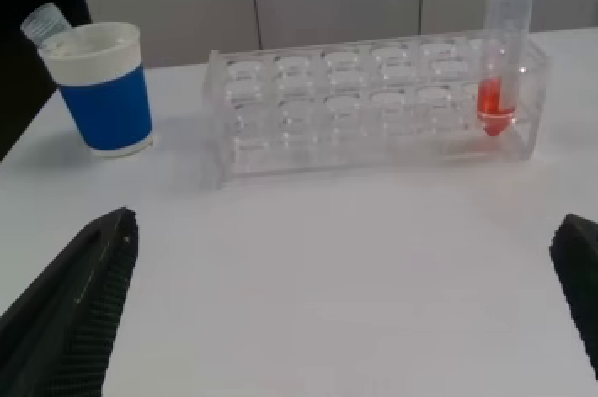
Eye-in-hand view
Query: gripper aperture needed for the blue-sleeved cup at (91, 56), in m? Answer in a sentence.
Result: The blue-sleeved cup at (91, 56) is approximately 0.063 metres in width.
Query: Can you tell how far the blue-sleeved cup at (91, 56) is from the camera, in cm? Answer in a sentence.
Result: Seen from the camera, the blue-sleeved cup at (91, 56) lies at a depth of 39.9 centimetres.
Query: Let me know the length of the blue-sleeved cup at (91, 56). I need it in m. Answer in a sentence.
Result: The longest measurement of the blue-sleeved cup at (91, 56) is around 0.109 metres.
